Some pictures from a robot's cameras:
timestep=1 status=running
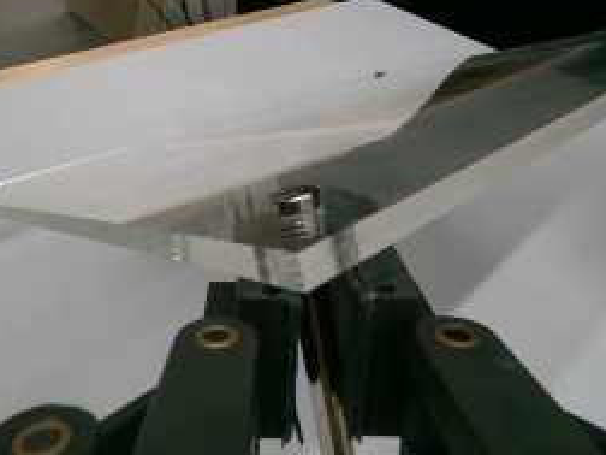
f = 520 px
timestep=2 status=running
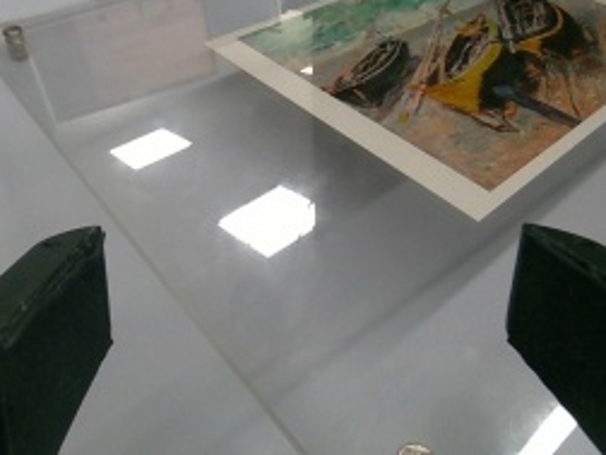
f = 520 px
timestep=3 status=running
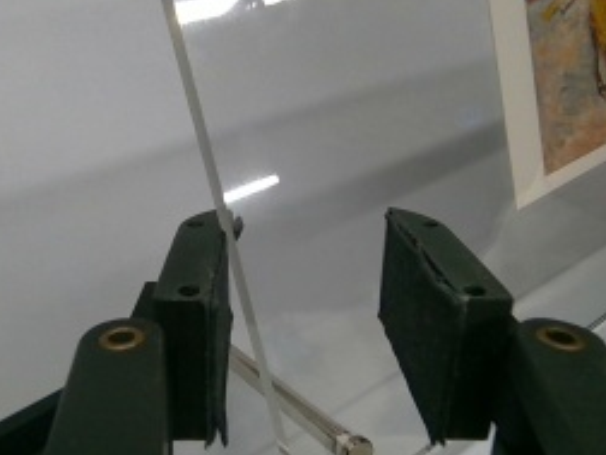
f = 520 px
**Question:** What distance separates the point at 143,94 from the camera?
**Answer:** Roughly 22.4 cm

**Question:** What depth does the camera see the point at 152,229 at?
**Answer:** Roughly 18.4 cm

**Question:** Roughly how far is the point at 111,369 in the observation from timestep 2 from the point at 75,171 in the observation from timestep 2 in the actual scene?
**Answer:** Roughly 7.8 cm

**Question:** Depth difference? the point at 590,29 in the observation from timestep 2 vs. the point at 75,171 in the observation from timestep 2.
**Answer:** Roughly 4.3 cm

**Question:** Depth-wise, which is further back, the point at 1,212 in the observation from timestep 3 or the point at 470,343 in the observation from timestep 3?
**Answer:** The point at 1,212 in the observation from timestep 3

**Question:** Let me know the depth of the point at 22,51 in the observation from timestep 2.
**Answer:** Roughly 21.6 cm

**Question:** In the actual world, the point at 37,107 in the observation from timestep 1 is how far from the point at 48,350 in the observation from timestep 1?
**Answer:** Roughly 19.6 cm

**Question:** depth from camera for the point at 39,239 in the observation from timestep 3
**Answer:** Roughly 17.0 cm

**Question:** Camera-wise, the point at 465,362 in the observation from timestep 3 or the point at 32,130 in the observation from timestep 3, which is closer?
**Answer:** The point at 465,362 in the observation from timestep 3

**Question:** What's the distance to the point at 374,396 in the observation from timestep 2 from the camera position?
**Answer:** Roughly 17.2 cm

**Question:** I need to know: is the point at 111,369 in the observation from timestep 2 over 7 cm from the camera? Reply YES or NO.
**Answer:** YES

